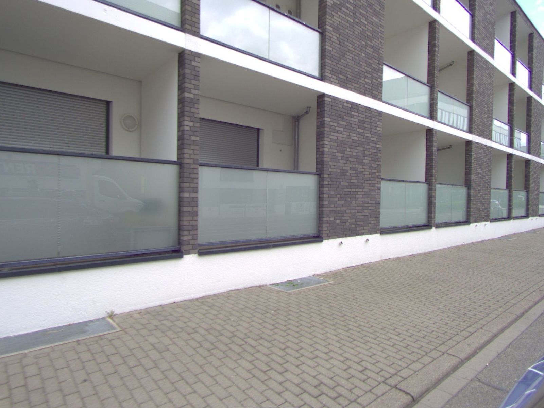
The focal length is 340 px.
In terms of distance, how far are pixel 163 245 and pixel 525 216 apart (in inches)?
669

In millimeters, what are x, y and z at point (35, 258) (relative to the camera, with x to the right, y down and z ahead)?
(-2766, 613, 3915)

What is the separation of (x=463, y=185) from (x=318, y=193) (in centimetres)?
704

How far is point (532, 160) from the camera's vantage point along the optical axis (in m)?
16.2

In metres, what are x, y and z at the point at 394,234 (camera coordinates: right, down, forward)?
(2.92, 0.71, 8.10)

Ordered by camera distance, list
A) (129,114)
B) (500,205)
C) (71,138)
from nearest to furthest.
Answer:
(71,138), (129,114), (500,205)

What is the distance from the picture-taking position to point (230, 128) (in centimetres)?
726

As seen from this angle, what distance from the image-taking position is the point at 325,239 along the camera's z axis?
21.2 feet

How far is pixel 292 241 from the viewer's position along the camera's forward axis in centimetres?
584

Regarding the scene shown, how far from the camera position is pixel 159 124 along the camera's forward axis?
520 cm

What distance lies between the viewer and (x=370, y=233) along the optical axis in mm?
7454

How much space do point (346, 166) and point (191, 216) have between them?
3.51m

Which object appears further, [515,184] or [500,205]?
[515,184]

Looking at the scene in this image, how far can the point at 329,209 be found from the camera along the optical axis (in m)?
6.47

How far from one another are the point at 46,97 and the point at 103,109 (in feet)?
2.62

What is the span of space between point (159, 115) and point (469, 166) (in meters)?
10.4

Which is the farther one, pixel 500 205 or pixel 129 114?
pixel 500 205

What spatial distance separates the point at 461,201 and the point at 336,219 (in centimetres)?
637

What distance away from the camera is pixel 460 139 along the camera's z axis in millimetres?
11788

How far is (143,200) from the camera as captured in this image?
170 inches

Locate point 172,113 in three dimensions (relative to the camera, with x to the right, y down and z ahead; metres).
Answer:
(-1.45, -1.26, 4.85)

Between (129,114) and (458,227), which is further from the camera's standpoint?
(458,227)

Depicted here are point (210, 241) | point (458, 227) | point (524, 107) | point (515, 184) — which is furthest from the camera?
point (524, 107)
